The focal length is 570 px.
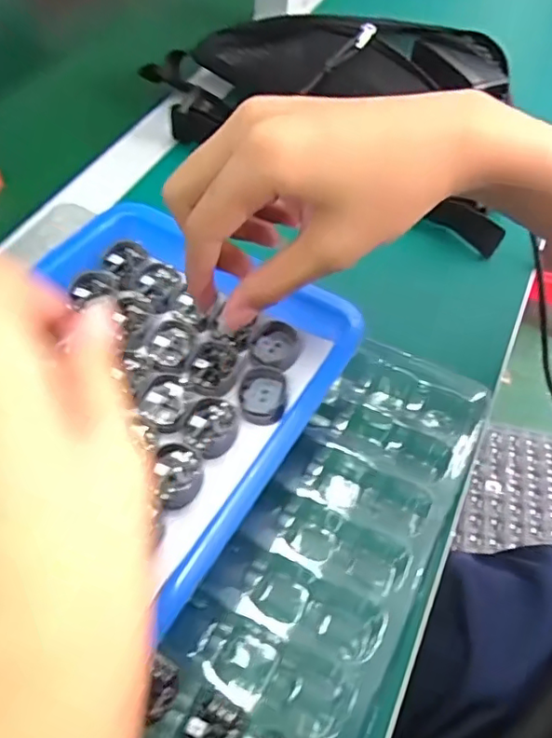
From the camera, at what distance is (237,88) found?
492 millimetres

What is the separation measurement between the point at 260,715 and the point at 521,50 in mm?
1121

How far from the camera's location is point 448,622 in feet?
1.037

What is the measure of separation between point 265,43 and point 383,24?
9.5cm

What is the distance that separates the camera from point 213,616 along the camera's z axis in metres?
0.245

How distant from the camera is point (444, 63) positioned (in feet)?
1.396

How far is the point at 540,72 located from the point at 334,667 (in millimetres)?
1147

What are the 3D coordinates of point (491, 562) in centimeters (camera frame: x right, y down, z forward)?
(13.8, 12.4, 35.6)

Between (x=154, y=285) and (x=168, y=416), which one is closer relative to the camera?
(x=168, y=416)

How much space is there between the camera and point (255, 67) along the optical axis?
0.479 metres

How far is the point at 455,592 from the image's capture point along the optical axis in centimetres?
32.9

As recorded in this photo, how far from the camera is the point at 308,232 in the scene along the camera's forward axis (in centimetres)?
24.1

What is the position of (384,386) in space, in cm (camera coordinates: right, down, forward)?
(6.5, 1.0, 33.8)

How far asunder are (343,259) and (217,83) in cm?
32.7

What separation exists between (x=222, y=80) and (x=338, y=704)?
1.540 feet

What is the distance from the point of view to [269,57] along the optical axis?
0.473 m

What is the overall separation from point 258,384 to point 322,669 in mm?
139

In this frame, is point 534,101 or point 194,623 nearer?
point 194,623

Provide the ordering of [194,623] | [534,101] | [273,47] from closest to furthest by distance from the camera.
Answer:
[194,623] < [273,47] < [534,101]

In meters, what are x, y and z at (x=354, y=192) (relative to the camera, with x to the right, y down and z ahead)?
(0.032, -0.071, 0.232)

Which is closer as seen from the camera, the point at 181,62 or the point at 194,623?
the point at 194,623

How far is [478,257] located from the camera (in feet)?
1.357

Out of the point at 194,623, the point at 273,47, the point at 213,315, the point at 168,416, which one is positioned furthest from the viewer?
the point at 273,47
